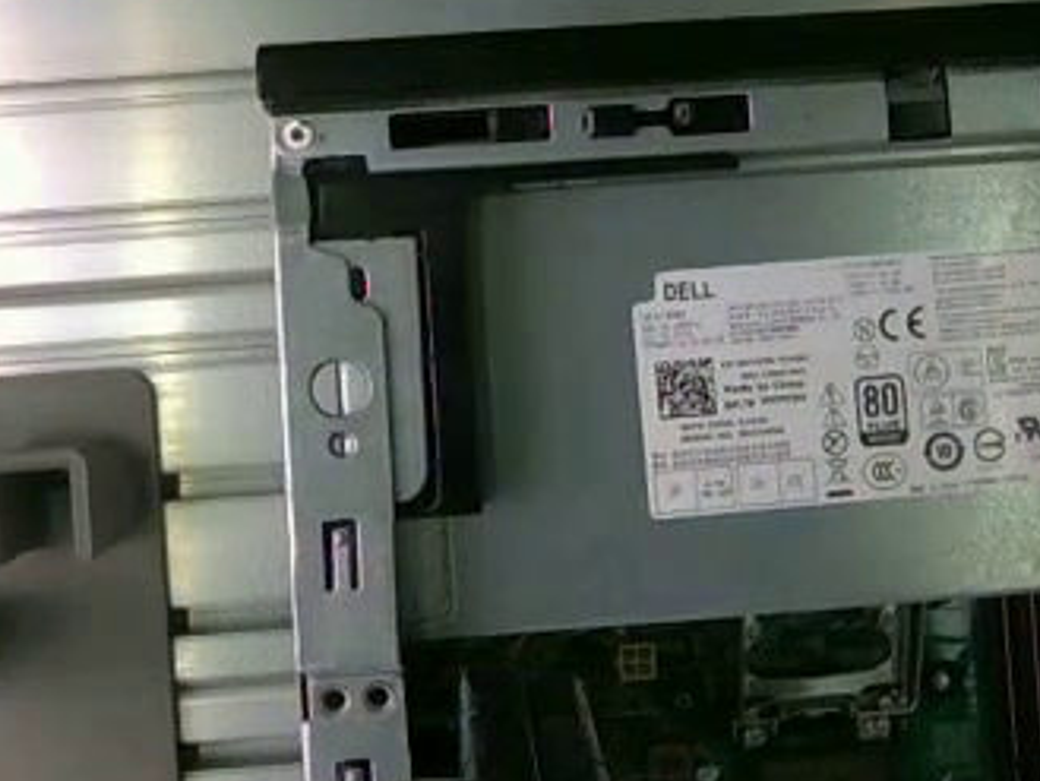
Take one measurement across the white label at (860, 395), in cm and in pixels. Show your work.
Physical span ≈ 4.1 cm
Opposite edges: (849, 260), (869, 496)
Span in the image = √((869 - 849)² + (496 - 260)²) = 237 px
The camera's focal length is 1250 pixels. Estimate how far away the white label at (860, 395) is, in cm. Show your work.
Depth = focal length · physical span / span in the image = 1250 · 4.1 / 237 = 21.6 cm
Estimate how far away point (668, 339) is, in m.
0.217
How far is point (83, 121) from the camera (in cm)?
37.6
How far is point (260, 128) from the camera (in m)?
0.377
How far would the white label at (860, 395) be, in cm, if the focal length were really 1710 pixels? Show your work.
Depth = focal length · physical span / span in the image = 1710 · 4.1 / 237 = 29.6 cm
